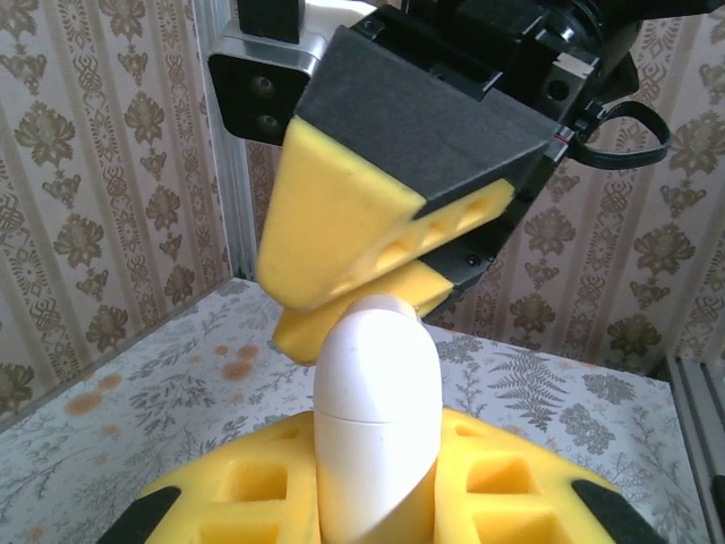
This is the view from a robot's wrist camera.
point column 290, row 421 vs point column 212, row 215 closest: point column 290, row 421
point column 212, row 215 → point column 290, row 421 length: 76.8 cm
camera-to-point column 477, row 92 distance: 10.8 cm
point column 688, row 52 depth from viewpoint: 48.0 cm
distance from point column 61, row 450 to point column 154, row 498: 53.1 cm
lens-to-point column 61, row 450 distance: 47.1 cm
